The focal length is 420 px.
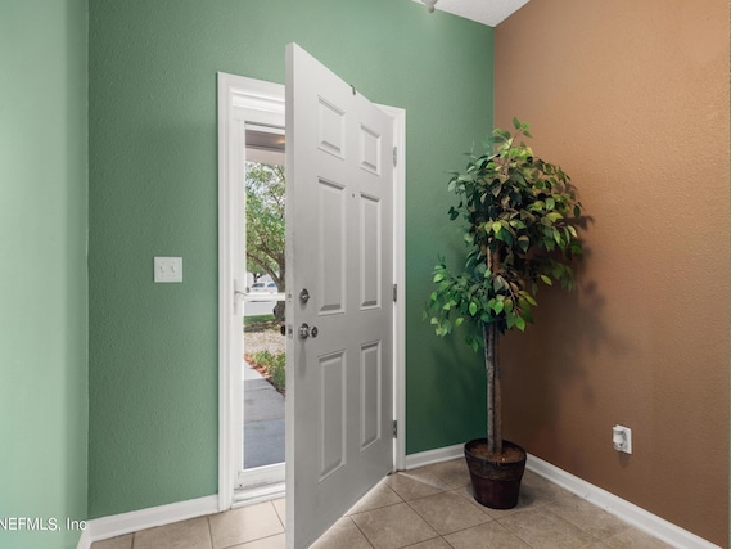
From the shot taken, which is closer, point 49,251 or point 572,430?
point 49,251

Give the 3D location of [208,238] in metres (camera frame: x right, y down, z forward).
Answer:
(-0.77, -0.18, 2.03)

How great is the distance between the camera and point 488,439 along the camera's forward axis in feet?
7.38

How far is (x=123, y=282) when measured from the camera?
1.87 meters

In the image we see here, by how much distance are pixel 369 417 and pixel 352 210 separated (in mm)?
1087

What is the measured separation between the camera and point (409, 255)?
2573mm

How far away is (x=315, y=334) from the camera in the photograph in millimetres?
1794

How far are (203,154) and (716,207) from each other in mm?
2237

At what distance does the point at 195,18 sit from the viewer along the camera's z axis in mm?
1987

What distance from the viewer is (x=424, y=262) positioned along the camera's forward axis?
262 cm

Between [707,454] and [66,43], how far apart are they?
2887 mm

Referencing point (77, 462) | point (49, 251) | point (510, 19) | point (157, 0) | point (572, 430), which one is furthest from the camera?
point (510, 19)

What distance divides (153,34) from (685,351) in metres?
2.75

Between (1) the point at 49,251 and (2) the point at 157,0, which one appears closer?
(1) the point at 49,251

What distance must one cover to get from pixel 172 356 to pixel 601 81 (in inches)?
100.0

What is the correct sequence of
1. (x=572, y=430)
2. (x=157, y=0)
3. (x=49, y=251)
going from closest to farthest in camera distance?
(x=49, y=251) → (x=157, y=0) → (x=572, y=430)

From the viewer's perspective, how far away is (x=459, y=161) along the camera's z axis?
274 centimetres

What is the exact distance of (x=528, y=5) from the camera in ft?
8.46

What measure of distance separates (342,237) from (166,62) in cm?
116

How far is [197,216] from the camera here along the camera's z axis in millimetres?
2010

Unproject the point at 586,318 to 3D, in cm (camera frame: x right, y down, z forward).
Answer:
(117, 23, 224)

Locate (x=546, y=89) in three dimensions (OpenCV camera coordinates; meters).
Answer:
(1.06, -1.08, 2.48)

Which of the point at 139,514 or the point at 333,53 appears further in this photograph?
the point at 333,53
